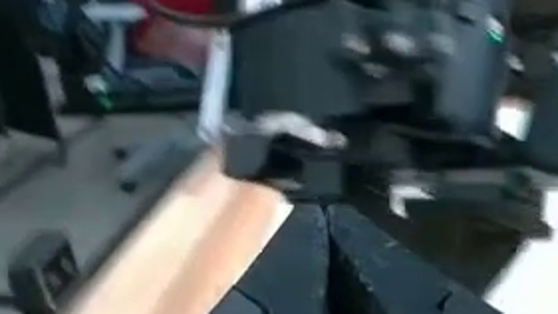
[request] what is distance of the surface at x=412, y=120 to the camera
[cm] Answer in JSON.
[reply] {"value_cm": 21.6}
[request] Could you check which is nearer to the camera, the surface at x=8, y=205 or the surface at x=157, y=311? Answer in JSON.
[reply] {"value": "surface at x=157, y=311"}
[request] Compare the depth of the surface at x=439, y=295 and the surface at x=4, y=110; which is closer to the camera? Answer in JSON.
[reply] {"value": "surface at x=439, y=295"}
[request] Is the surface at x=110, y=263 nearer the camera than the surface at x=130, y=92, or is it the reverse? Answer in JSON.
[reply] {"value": "surface at x=110, y=263"}
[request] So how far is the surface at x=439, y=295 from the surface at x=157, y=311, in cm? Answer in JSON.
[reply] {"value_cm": 40.5}
